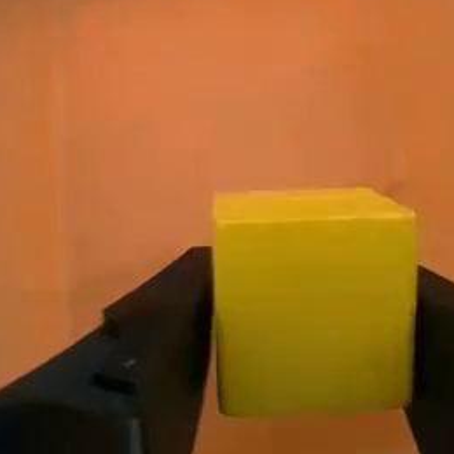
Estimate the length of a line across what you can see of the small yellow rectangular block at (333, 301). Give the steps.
True size ≈ 3.0 cm
Edges: (214, 305), (413, 300)
Apparent size = √((413 − 214)² + (305 − 300)²) = 199 px
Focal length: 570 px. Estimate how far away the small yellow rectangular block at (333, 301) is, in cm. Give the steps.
Depth = focal length × true size ÷ apparent size = 570 × 3.0 ÷ 199 = 8.6 cm
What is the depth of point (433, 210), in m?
0.179
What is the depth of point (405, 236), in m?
0.083
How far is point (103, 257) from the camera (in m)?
0.177
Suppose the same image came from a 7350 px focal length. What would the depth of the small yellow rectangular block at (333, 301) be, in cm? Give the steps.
Depth = focal length × true size ÷ apparent size = 7350 × 3.0 ÷ 199 = 110.8 cm
